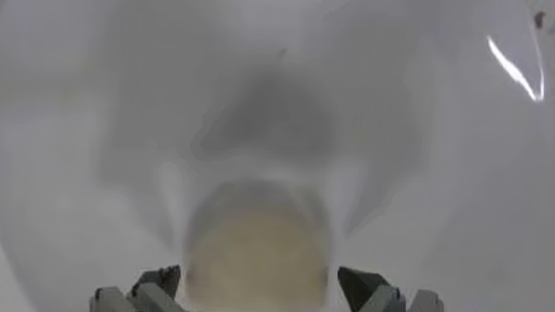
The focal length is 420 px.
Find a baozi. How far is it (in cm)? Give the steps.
Position in the image: (254, 250)
Opposite edges: (186, 246), (333, 246)
Size in pixels = 333 − 186 = 147 px
Physical size ≈ 9.0 cm
Depth = focal length × physical size / size in pixels = 420 × 9.0 / 147 = 25.7 cm
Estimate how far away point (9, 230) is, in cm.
22.7
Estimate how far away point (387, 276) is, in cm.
26.6
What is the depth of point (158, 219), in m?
0.242
